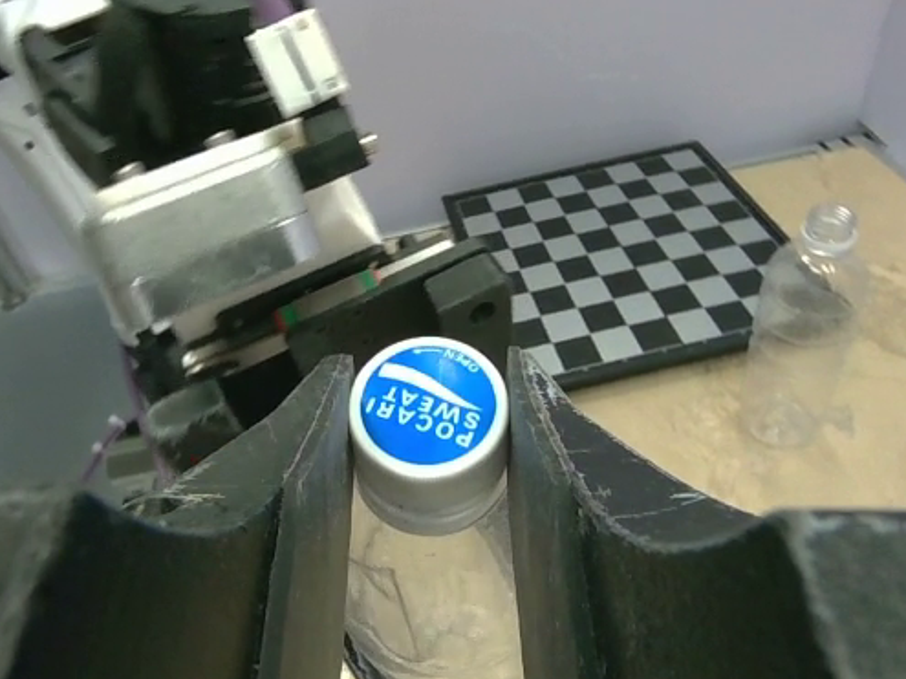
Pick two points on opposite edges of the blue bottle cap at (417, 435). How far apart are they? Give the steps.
Real span ≈ 2.1 cm
Endpoints: (352, 435), (506, 435)
Apparent span = 506 − 352 = 154 px
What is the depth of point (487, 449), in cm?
9.3
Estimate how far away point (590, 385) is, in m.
0.616
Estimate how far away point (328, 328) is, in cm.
19.0
